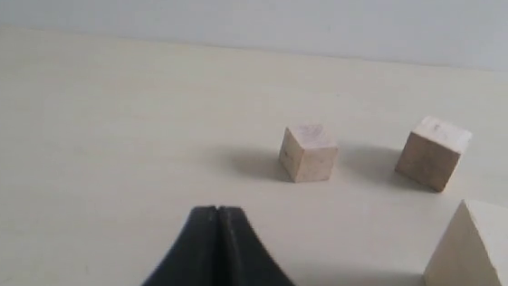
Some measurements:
Guess the length of the large pale wood cube @ column 436, row 145.
68 millimeters
